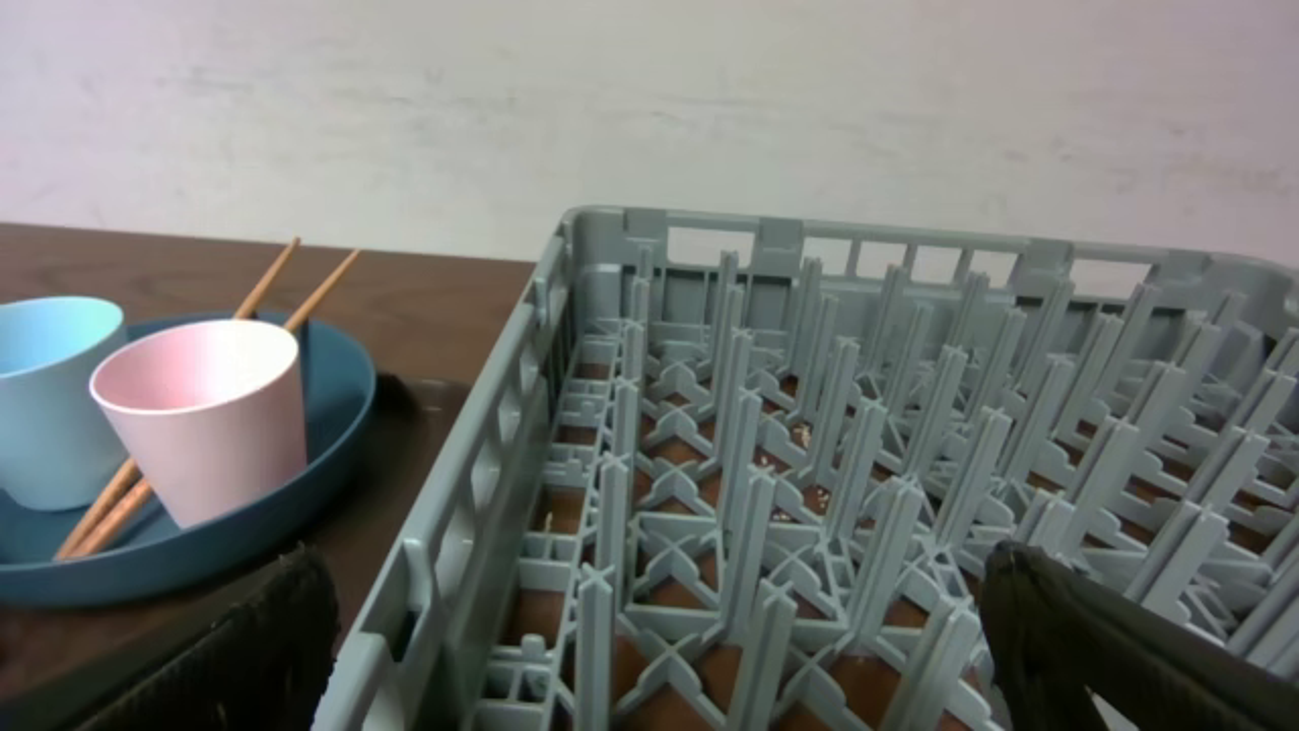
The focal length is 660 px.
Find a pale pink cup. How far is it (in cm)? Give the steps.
Location: (195, 388)
Opposite edges: (176, 327), (254, 499)
Apparent span = sqrt((254 - 176)**2 + (499 - 327)**2) = 189 px
Real span ~ 8.8 cm
Depth = focal length * real span / apparent span = 660 * 8.8 / 189 = 30.7 cm
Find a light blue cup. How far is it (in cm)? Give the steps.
Location: (61, 331)
Opposite edges: (63, 297), (63, 508)
Apparent span = 508 - 297 = 211 px
Real span ~ 10.1 cm
Depth = focal length * real span / apparent span = 660 * 10.1 / 211 = 31.6 cm
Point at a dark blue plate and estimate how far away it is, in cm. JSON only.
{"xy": [159, 557], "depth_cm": 24.9}
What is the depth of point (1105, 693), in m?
0.064
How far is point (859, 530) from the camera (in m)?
0.318
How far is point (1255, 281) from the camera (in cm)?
44.5
